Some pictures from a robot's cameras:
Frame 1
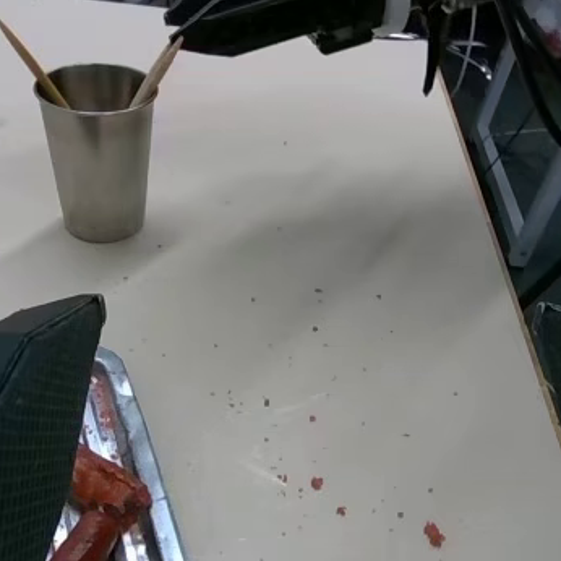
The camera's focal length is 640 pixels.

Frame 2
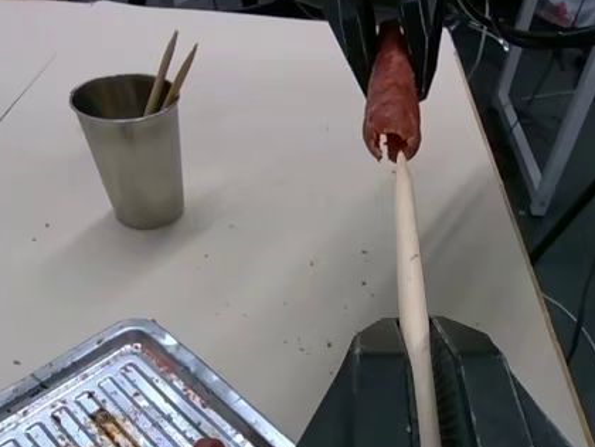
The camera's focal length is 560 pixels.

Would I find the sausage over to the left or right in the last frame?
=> Right.
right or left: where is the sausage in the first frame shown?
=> Left.
